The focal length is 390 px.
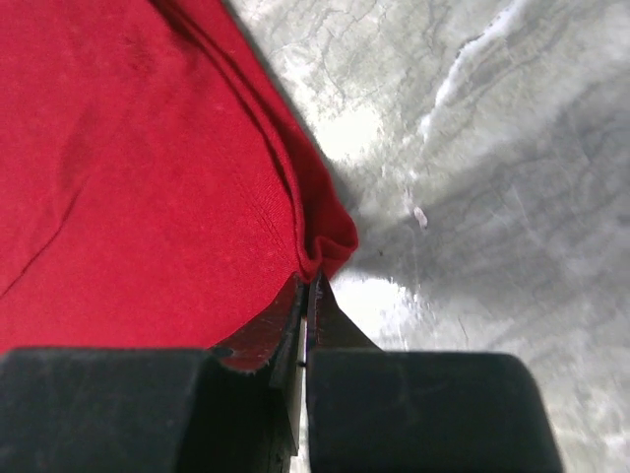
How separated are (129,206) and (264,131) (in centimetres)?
8.9

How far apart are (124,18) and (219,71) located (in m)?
0.048

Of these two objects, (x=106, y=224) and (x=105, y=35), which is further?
(x=106, y=224)

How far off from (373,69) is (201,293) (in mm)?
130

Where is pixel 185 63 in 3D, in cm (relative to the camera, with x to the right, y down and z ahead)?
(-5.4, -6.7, 15.1)

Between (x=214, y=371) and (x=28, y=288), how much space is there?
0.276m

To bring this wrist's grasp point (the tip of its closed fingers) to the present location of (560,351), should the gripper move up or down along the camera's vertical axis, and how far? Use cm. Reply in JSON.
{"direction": "down", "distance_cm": 2.3}

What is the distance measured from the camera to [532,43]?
11.0 centimetres

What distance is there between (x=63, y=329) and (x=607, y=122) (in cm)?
29.8

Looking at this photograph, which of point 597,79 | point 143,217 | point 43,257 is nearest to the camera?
point 597,79

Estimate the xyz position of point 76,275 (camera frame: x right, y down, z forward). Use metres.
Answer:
(-0.145, 0.024, 0.225)

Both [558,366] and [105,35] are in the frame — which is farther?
[105,35]

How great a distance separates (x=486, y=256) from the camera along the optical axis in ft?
0.441

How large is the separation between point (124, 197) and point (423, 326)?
0.504 ft

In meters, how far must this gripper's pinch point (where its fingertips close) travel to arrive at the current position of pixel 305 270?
0.005

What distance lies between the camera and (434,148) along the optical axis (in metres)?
0.129

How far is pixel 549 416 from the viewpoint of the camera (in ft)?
0.476

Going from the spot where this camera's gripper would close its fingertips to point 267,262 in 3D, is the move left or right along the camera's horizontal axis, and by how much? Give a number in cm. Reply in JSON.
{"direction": "left", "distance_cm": 1.9}

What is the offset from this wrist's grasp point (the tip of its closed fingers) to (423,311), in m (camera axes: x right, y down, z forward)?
(0.045, 0.012, 0.002)

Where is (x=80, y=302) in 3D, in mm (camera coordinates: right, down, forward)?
(-146, 41, 231)

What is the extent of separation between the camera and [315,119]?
142mm

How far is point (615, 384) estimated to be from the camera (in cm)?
13.2

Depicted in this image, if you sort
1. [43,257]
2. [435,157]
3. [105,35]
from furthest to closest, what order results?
1. [43,257]
2. [105,35]
3. [435,157]

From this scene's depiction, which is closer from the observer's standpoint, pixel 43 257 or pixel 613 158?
pixel 613 158

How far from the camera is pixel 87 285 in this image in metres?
0.223

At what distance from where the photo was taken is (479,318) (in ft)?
0.469

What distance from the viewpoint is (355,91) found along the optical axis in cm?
13.3
